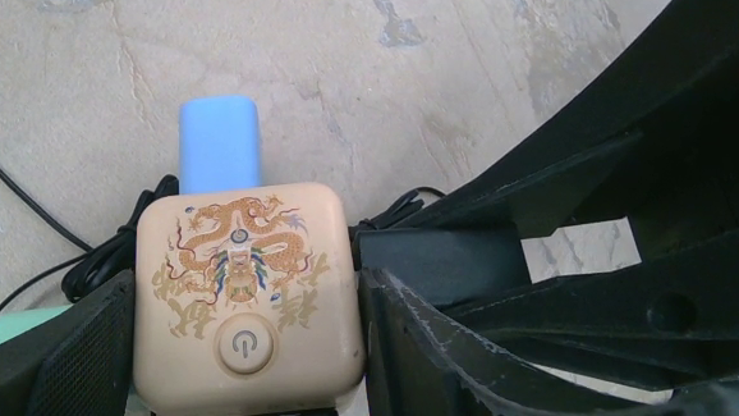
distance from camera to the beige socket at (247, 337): 13.0cm.
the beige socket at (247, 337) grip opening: 5.4cm.
